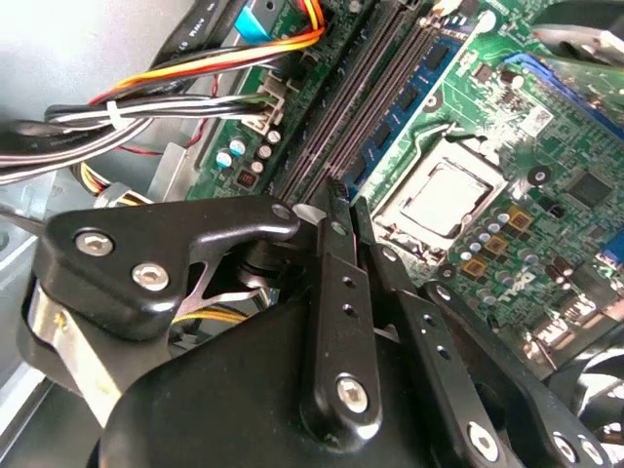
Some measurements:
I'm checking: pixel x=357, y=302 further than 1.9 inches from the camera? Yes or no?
yes

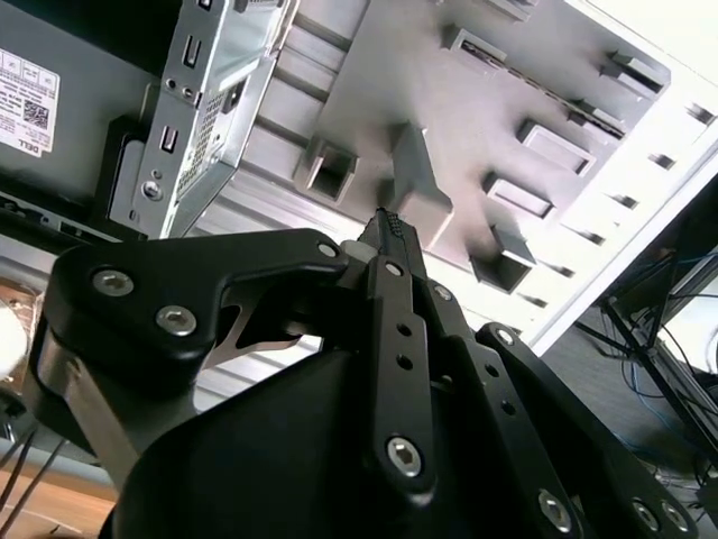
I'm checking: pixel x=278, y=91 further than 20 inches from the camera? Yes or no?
no

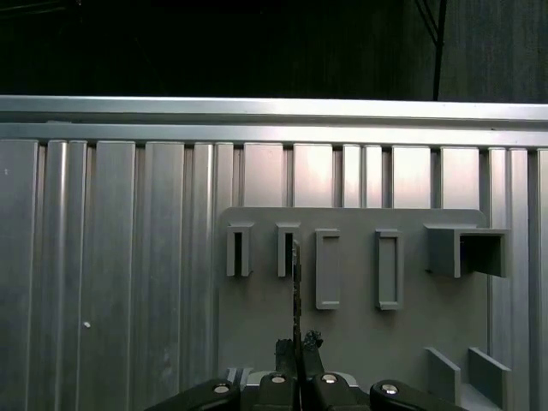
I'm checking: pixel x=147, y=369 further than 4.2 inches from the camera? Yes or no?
yes

